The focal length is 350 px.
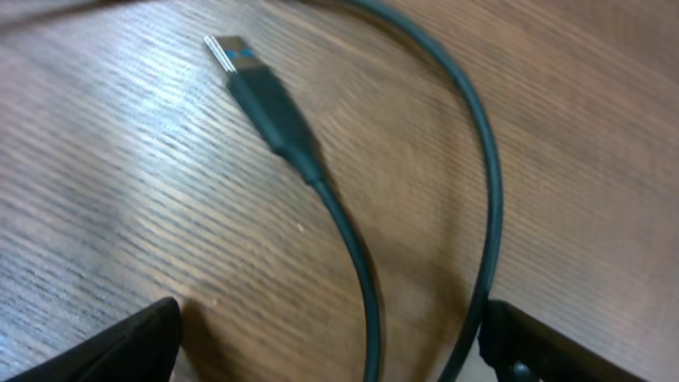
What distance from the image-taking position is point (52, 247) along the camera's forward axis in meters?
0.10

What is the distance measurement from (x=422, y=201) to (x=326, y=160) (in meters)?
0.03

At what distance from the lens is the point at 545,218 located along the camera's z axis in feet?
0.35

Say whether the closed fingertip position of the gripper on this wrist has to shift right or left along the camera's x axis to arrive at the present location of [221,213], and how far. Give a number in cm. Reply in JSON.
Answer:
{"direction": "left", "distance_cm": 3.4}

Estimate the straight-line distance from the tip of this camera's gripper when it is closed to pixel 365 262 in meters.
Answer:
0.02

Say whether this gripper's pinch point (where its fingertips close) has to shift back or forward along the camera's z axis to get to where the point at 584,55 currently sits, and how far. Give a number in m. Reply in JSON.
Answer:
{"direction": "forward", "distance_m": 0.019}

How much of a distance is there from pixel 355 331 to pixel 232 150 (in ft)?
0.22

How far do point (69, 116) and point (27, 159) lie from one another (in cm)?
1.7

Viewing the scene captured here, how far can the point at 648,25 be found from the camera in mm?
116

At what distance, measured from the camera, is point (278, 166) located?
10.5 cm

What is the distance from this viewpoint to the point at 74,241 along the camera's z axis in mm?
100

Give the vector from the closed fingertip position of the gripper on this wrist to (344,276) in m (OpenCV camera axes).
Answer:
(0.003, -0.009, 0.008)

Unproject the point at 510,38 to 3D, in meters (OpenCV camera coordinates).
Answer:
(0.057, -0.050, 0.112)

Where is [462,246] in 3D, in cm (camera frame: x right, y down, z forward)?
(3.9, 1.8, 10.6)

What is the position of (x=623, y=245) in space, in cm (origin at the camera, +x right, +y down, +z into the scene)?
(9.2, 1.8, 10.9)

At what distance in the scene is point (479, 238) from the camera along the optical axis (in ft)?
0.35

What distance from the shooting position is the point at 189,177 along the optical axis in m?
0.10

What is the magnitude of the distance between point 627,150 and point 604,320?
56mm

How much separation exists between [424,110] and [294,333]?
0.08m

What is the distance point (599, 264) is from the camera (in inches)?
4.25

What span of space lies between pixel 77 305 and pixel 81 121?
5.4 cm

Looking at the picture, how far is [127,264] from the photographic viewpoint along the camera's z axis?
10.0 cm
